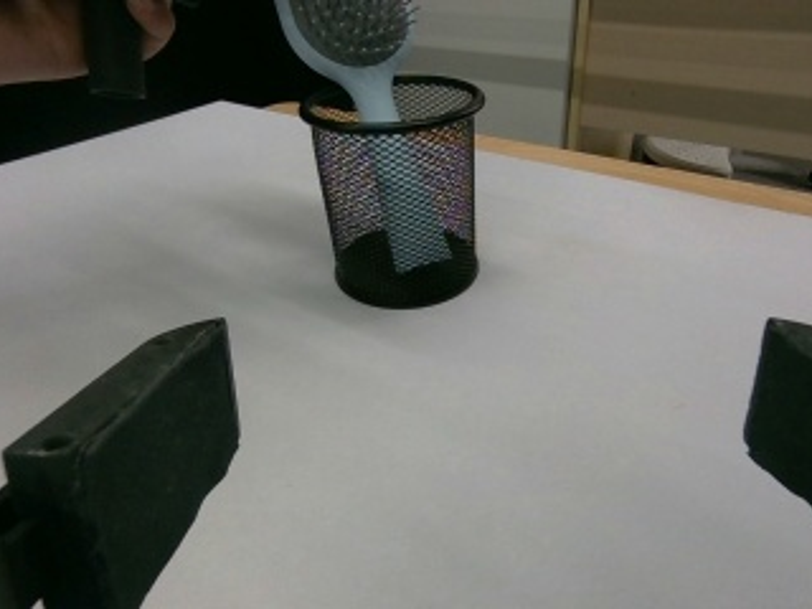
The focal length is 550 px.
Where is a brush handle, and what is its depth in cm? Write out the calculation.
Position in the image: (110, 29)
Edges: (84, 51), (140, 47)
Apparent span = √((140 − 84)² + (51 − 47)²) = 56 px
Actual span ≈ 2.5 cm
Depth = focal length × actual span / apparent span = 550 × 2.5 / 56 = 24.6 cm
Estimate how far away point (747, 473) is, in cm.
19.9
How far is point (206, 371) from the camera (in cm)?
8.1
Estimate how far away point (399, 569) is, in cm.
17.4
